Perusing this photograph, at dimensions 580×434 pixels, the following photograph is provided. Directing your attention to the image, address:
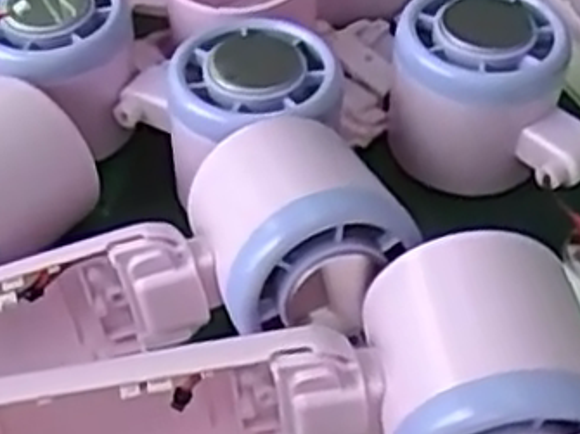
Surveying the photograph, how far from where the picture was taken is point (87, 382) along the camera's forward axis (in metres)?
0.263

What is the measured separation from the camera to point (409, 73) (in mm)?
360

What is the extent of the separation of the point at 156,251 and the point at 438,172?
126mm

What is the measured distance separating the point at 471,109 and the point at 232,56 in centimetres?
8.0

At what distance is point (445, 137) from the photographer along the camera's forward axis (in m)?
0.369

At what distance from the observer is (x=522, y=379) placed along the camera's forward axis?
9.85 inches

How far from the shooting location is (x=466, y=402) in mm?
252

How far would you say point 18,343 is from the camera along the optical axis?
11.92 inches

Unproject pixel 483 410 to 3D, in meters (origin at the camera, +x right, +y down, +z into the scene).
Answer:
(0.043, 0.043, 0.251)

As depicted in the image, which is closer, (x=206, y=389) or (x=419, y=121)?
(x=206, y=389)

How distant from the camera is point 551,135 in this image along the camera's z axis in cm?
35.7

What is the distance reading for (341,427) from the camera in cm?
27.7

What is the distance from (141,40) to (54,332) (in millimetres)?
148

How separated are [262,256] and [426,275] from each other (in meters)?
0.042

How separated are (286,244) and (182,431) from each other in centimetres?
5.9

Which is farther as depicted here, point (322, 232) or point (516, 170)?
point (516, 170)

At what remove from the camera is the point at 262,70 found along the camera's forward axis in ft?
1.116

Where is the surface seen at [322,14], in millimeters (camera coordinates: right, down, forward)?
(13, -79, 421)

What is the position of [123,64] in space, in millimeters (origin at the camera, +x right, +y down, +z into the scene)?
(-56, -52, 362)

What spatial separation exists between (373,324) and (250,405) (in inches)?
1.50
